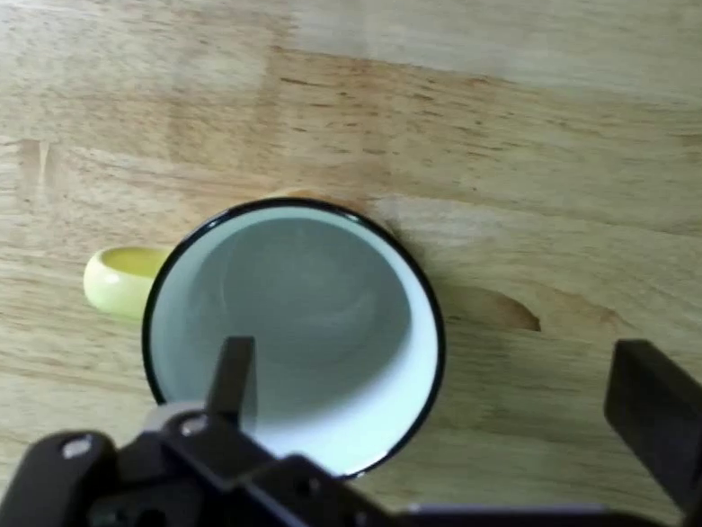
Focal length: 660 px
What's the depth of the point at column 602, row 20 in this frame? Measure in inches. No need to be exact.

roughly 10in

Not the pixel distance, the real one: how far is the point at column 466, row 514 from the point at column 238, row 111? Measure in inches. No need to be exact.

roughly 8in

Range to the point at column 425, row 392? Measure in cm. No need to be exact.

roughly 21cm

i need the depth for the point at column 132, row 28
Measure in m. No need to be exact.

roughly 0.27m

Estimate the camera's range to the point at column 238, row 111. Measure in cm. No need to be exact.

roughly 27cm

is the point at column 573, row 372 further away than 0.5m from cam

no

